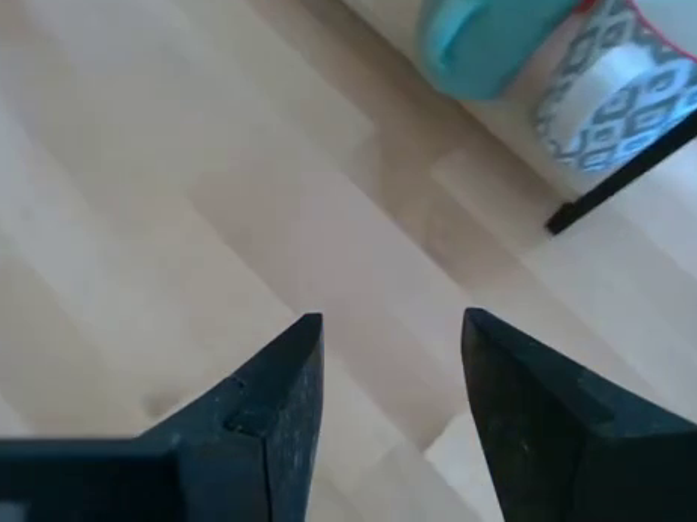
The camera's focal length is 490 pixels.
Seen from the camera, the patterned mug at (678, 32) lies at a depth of twenty-two centimetres.
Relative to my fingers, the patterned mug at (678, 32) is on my right.
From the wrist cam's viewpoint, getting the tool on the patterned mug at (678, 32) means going up.
